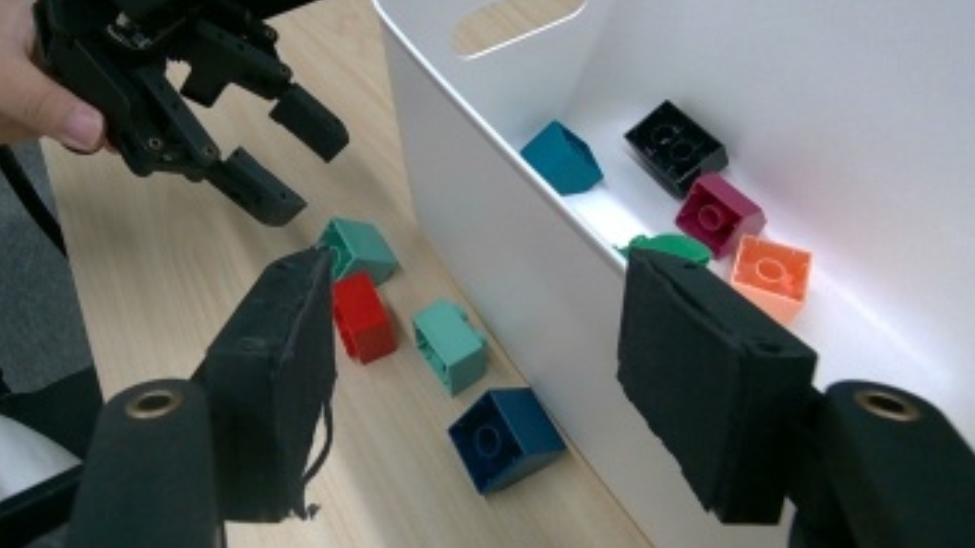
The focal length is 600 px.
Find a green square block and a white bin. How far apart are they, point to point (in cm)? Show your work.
Green square block: pixel (452, 344), depth: about 26.7 cm
White bin: pixel (812, 31), depth: about 26.4 cm
Difference in the image plane: about 21.1 cm
Depth difference = 26.7 - 26.4 = 0.3 cm
Total distance = sqrt(difference in the image plane^2 + depth difference^2) = sqrt(21.1^2 + 0.3^2) = 21.1 cm
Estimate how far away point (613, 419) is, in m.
0.20
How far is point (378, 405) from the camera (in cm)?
28.5
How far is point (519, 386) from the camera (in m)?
0.28
